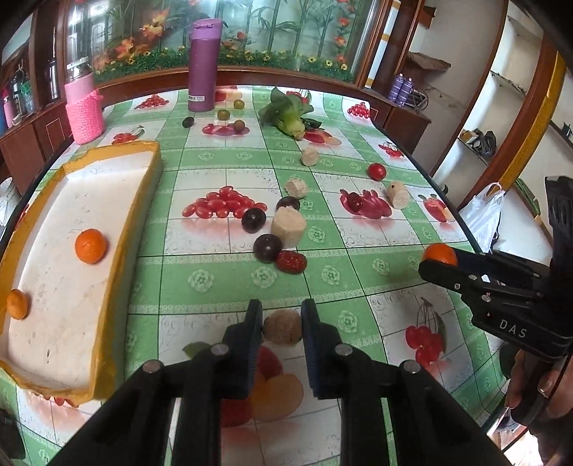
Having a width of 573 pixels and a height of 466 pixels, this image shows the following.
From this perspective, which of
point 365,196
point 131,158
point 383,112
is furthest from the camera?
point 383,112

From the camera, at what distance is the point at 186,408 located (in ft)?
0.14

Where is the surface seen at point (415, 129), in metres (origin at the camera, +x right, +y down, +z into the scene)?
(0.930, -0.756, 1.321)

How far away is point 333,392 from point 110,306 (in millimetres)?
142

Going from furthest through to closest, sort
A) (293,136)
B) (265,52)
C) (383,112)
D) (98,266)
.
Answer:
(383,112) → (265,52) → (293,136) → (98,266)

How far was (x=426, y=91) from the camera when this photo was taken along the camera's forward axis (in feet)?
4.01

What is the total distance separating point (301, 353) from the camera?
16.3cm

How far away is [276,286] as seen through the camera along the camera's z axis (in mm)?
200

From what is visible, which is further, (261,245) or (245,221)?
(245,221)

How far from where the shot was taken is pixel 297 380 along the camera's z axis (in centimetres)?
14.8

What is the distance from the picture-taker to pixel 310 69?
1090mm

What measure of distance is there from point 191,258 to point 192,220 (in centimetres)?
4.8

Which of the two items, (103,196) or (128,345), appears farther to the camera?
(103,196)

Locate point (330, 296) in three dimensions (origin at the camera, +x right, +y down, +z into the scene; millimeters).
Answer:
(42, 59, 204)

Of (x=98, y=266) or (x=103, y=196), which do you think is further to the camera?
(x=103, y=196)

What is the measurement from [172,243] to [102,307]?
107 mm

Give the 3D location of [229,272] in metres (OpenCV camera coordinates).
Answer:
(-0.052, 0.035, 0.199)

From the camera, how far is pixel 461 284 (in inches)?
4.76

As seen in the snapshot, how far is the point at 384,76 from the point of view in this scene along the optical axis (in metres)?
1.21

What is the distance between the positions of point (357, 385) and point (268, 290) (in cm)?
14.7

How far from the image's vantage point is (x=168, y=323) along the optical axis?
6.10 inches

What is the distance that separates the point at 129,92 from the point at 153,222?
1.18 metres

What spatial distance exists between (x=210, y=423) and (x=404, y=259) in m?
0.28
